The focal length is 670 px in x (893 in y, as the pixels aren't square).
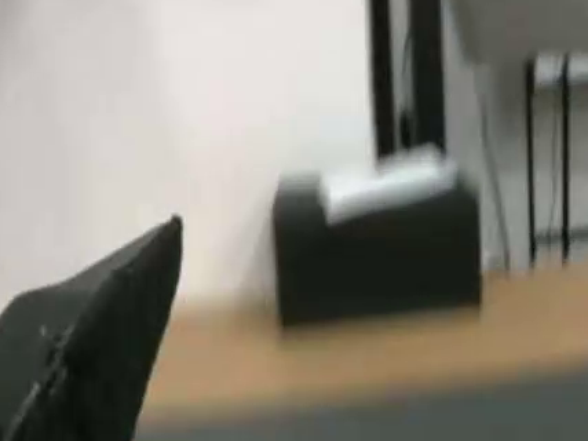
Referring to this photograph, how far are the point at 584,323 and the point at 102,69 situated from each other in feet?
1.757

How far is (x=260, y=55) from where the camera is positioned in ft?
2.437

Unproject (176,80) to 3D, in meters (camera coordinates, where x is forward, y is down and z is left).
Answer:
(0.753, -0.113, 0.123)

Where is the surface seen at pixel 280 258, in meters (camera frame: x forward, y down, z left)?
(0.634, 0.027, 0.011)

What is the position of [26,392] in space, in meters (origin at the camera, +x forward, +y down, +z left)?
(0.087, 0.016, 0.033)

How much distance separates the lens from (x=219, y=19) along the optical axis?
0.739m

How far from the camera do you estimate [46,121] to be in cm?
76.9

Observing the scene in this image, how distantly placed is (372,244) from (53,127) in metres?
0.373

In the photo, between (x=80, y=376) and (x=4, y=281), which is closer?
(x=80, y=376)

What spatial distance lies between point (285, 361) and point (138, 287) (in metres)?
0.488

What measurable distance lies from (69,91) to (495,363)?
0.503 metres

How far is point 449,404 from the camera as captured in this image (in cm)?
47.8

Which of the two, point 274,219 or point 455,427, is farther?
point 274,219

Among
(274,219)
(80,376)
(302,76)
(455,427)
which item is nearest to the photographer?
(80,376)

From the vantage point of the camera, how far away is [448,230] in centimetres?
62.7

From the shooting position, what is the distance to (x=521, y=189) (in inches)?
115.67

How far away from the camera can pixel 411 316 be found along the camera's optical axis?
2.094ft

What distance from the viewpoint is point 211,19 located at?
74.0 cm

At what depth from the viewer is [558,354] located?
1.747ft

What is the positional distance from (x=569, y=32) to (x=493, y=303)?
1.292 metres

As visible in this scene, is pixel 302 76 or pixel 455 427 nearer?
pixel 455 427

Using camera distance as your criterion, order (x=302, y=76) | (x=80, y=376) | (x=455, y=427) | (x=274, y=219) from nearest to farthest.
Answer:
(x=80, y=376)
(x=455, y=427)
(x=274, y=219)
(x=302, y=76)

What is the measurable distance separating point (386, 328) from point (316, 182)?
0.168 meters
